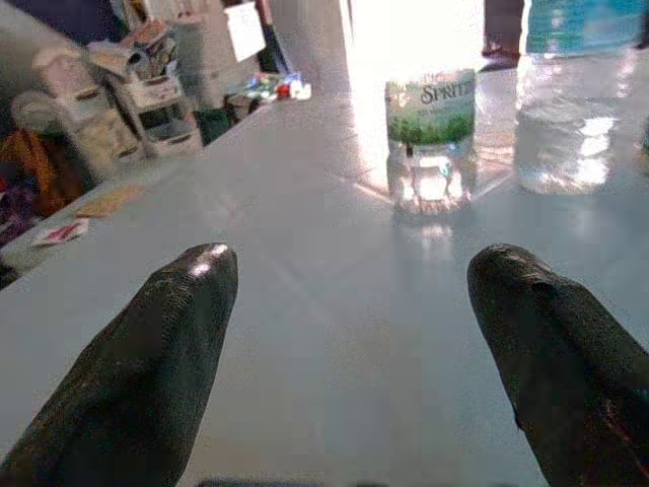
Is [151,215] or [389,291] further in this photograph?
[151,215]

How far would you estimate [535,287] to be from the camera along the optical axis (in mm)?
74

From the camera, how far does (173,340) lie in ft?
0.212

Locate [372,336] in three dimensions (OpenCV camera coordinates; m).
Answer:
(0.022, 0.044, 0.199)

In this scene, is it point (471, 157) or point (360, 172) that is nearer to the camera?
point (471, 157)

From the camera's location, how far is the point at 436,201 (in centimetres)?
29.0

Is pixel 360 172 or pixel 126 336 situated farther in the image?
pixel 360 172

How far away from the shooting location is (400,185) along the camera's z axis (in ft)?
1.026

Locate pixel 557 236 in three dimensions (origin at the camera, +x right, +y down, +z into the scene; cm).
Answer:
(13.9, -0.5, 24.8)

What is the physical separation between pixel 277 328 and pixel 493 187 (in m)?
0.207

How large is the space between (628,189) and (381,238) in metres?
0.171

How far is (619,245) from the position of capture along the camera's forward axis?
230 millimetres

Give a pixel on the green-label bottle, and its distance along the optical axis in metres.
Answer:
(432, 123), 0.260 metres

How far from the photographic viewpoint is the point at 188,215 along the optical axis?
37.0cm

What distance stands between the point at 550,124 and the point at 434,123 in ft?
0.301

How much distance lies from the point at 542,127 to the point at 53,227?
1.268m

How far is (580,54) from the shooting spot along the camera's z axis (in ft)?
0.849

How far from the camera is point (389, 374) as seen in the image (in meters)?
0.176
